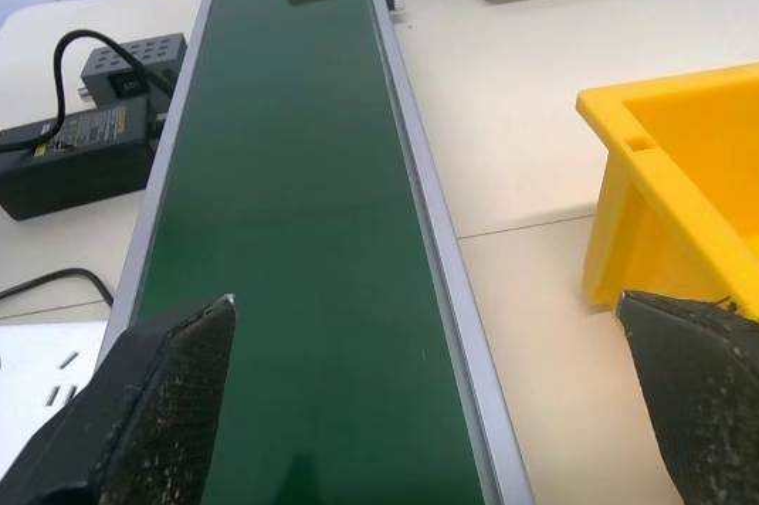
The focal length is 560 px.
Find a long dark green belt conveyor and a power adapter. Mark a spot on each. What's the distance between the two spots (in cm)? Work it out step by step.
Long dark green belt conveyor: at (369, 474), depth ~ 11.9 cm
Power adapter: at (97, 159), depth ~ 29.5 cm
Offset across the image ~ 17.7 cm
Depth offset = 29.5 - 11.9 = 17.6 cm
Straight-line distance = sqrt(offset across the image**2 + depth offset**2) = sqrt(17.7**2 + 17.6**2) = 25.0 cm
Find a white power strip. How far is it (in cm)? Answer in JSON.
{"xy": [0, 379], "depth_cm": 19.7}
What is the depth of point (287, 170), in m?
0.194
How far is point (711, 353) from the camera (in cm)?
7.3
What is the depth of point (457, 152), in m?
0.292
